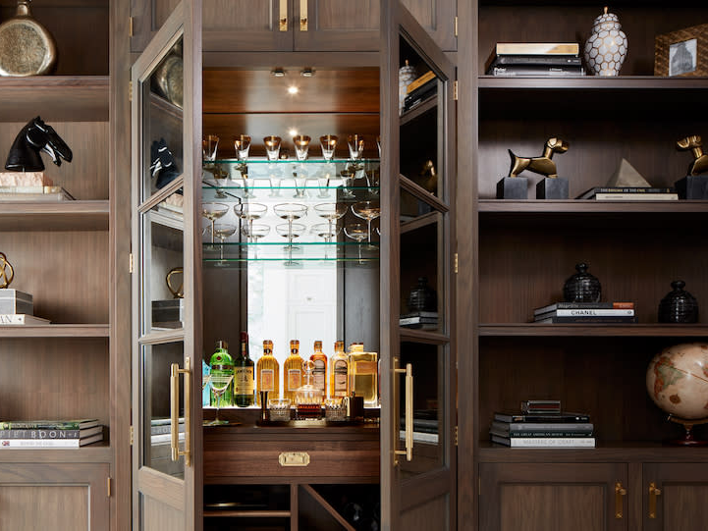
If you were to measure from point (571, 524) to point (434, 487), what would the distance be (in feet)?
1.84

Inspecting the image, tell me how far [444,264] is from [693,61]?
125 centimetres

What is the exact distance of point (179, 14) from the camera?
232 cm

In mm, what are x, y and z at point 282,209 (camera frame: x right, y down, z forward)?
(-280, -218, 3165)

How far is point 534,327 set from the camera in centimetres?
287

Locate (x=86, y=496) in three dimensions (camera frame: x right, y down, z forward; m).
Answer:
(-0.92, 0.80, 2.77)

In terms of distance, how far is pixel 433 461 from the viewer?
2606 mm

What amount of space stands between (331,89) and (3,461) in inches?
70.0

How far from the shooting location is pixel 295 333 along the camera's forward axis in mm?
3281

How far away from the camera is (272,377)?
3.22 meters

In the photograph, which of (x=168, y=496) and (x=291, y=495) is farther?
(x=291, y=495)

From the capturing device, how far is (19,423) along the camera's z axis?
283 cm

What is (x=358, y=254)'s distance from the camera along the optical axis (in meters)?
3.24

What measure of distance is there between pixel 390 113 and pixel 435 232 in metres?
0.53

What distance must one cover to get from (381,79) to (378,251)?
109 centimetres

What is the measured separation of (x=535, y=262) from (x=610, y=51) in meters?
0.84

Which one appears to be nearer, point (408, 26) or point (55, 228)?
point (408, 26)

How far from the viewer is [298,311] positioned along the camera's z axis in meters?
3.28

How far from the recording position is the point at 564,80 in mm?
2932

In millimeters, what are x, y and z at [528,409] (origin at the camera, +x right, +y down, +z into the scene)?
(623, 516, 2956)

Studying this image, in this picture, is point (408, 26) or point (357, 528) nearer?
point (408, 26)
